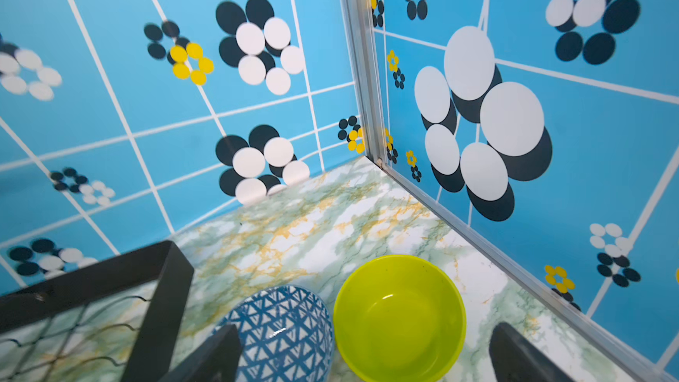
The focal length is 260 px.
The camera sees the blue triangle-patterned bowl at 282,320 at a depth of 10.8 inches.
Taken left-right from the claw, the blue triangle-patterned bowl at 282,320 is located 3.2 inches left.
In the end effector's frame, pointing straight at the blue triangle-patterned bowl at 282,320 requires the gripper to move down.
